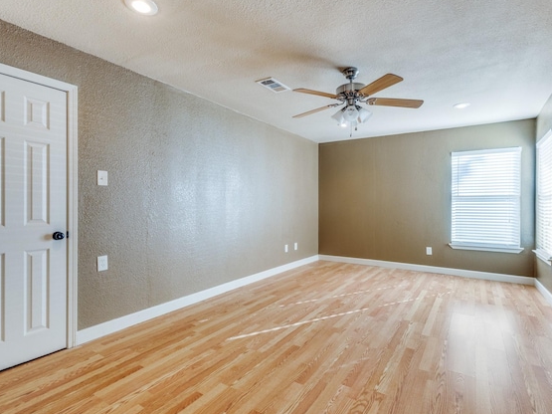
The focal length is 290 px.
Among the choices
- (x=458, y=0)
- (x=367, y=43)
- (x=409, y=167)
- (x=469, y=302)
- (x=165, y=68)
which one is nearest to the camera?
(x=458, y=0)

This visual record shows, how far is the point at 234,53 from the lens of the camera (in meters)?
2.41

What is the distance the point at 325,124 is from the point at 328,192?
167 cm

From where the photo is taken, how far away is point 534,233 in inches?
156

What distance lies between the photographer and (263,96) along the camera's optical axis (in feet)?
11.0

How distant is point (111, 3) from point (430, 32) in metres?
2.11

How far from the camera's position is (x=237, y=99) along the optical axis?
348cm

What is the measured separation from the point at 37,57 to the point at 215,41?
1306 millimetres

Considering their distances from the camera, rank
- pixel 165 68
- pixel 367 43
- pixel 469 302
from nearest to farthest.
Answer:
pixel 367 43 < pixel 165 68 < pixel 469 302

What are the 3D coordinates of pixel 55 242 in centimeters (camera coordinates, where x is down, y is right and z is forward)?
(27, -170, 233)

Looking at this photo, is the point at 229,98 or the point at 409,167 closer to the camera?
the point at 229,98

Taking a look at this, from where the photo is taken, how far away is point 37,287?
7.35 feet

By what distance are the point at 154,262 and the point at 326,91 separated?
253cm

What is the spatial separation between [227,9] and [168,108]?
5.00 feet

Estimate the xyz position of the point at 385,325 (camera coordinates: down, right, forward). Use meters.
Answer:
(1.11, 1.02, 2.66)

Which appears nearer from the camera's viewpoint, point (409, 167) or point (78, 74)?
point (78, 74)

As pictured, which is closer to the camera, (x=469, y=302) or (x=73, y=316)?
(x=73, y=316)

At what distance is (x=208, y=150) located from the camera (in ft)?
11.7

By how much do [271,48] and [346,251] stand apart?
13.6 ft

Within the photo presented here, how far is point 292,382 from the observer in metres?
1.83

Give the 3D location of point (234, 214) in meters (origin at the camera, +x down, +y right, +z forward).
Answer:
(0.10, -0.56, 3.95)

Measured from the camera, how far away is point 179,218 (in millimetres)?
3245

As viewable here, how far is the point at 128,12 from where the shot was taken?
6.36ft
